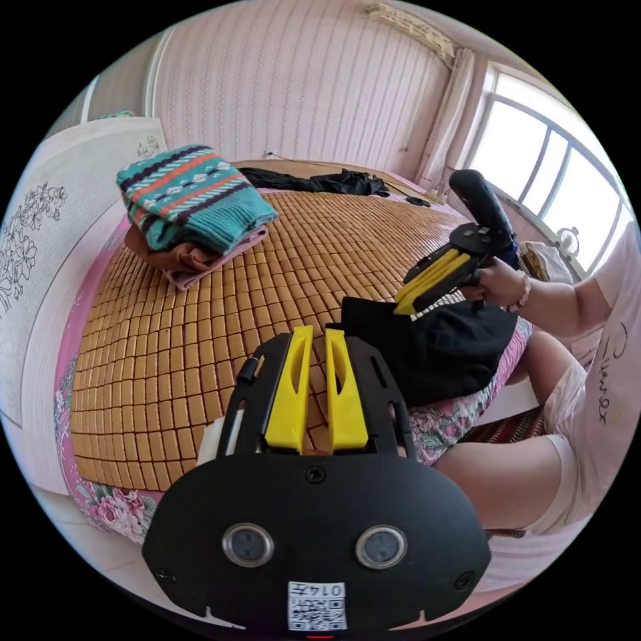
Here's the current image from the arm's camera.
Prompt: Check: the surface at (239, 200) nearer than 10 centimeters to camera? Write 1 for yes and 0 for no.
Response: 0

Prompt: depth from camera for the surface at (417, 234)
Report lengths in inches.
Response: About 25.9 inches from the camera.

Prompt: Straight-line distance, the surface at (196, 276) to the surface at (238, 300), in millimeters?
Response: 112 millimeters or so.

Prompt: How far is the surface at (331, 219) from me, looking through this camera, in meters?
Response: 0.571 meters.

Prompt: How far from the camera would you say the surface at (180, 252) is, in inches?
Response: The camera is 9.8 inches from the surface at (180, 252).

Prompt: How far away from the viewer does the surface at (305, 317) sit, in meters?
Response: The camera is 0.322 meters from the surface at (305, 317).

